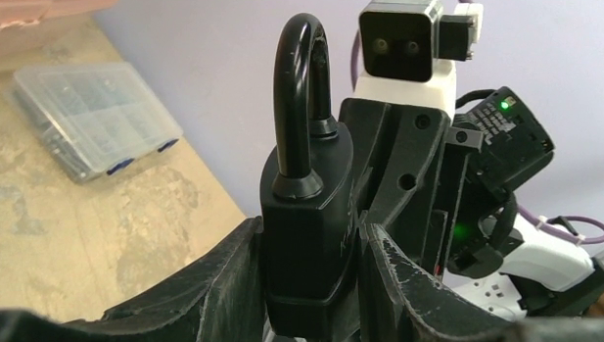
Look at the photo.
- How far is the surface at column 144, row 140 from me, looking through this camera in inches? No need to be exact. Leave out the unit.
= 22
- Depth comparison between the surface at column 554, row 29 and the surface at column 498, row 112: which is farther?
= surface at column 554, row 29
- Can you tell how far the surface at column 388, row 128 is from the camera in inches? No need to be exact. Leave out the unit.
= 8
